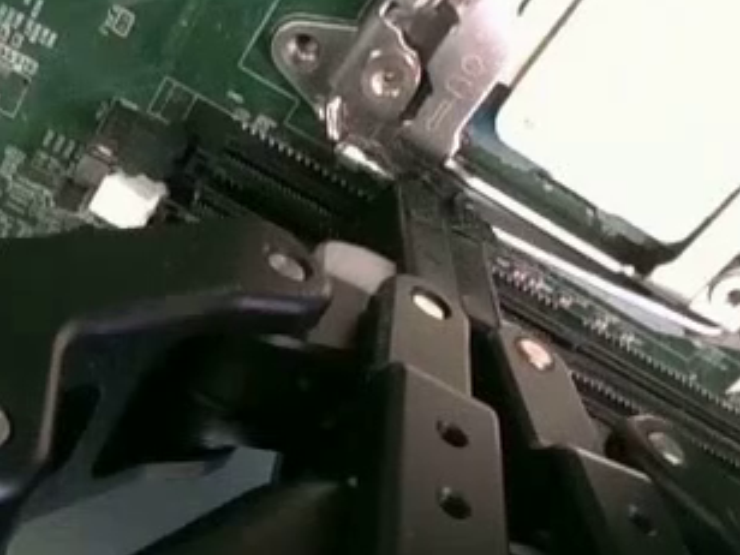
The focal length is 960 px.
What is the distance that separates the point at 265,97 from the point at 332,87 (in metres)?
0.01

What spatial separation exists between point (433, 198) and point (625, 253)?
0.04 metres

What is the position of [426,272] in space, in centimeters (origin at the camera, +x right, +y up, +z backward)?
(0.7, 0.1, -12.4)

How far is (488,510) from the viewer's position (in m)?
0.08

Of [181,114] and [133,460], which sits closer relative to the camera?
[133,460]

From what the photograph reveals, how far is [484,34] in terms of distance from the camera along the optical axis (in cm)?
13.6

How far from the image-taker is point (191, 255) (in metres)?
0.10

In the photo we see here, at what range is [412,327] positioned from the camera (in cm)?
10.9

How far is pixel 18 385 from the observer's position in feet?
0.25

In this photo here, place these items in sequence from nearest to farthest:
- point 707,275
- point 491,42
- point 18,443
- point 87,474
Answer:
point 18,443 < point 87,474 < point 491,42 < point 707,275

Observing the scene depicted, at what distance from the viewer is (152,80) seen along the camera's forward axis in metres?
0.15

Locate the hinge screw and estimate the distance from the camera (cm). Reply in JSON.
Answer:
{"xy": [380, 80], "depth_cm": 14.1}

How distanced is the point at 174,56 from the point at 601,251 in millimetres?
75

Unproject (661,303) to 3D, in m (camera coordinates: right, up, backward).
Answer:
(0.050, -0.005, -0.165)

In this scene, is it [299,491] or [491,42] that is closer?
[299,491]

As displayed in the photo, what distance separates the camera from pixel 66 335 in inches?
3.30

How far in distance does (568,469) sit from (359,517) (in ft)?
0.09

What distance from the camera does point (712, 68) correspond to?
0.14 meters
